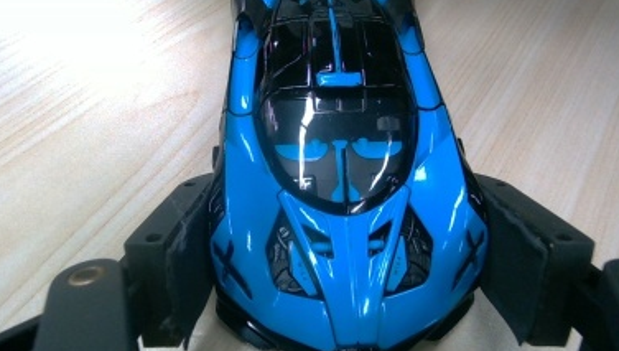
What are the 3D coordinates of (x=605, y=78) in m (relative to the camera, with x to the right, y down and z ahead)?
(0.118, -0.039, 0.142)

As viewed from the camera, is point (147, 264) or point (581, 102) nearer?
point (147, 264)

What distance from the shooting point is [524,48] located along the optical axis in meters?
0.150

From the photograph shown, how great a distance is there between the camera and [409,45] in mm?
109

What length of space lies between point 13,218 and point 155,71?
0.070m

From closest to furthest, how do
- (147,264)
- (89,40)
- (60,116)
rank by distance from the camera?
(147,264)
(60,116)
(89,40)

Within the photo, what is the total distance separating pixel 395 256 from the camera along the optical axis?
3.07 inches

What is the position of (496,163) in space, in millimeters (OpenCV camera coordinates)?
(63, -4, 121)

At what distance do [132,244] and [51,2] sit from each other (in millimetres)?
164

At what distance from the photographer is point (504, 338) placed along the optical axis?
0.306ft

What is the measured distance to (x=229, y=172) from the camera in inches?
3.14

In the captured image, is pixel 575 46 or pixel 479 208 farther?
pixel 575 46

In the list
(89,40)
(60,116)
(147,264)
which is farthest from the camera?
(89,40)

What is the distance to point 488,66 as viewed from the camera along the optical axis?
0.474 feet

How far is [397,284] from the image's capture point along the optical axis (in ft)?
0.263

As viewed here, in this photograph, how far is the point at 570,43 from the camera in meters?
0.152

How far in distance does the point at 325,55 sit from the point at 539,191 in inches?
3.23

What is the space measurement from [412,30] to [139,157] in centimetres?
9.7

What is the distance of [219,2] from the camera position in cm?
16.4

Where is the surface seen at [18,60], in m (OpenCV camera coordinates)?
(-0.119, -0.047, 0.144)

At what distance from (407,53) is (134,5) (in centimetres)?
12.9
